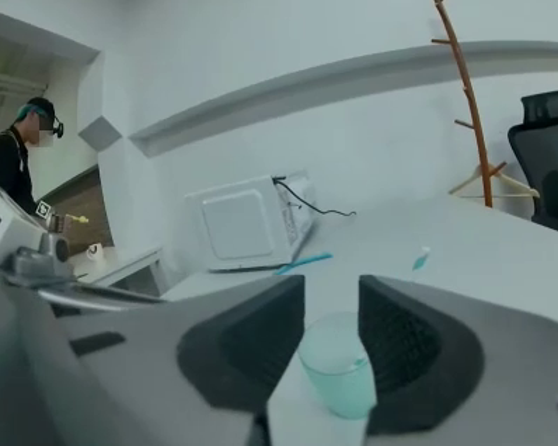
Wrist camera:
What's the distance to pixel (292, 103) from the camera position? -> Around 100.1 centimetres.
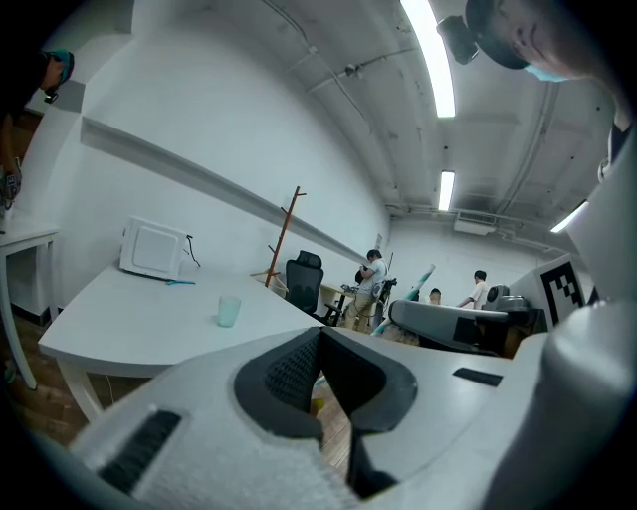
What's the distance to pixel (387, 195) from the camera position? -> Around 344.9 centimetres.
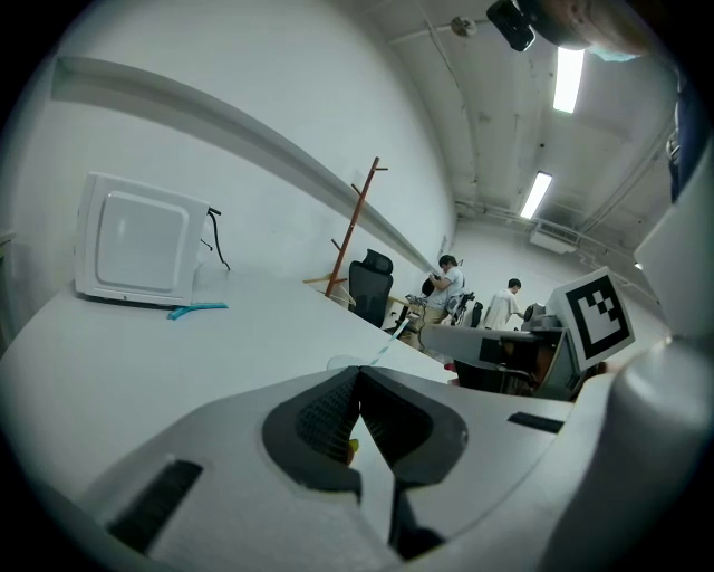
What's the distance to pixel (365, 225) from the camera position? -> Around 158.8 centimetres.
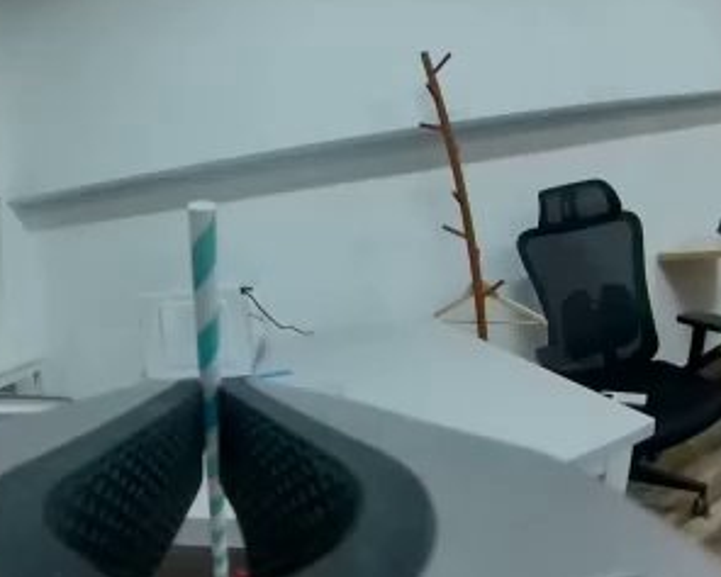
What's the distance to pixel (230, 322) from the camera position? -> Around 91.5 centimetres.
